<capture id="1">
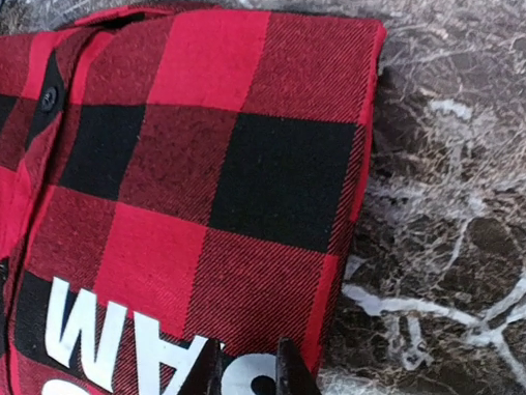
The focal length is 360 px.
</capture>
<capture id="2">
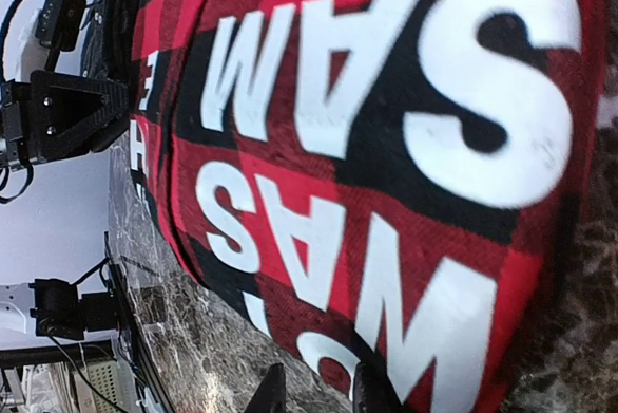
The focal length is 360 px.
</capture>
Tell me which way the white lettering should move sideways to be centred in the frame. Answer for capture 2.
Left
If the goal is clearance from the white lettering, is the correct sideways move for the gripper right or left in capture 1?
Right
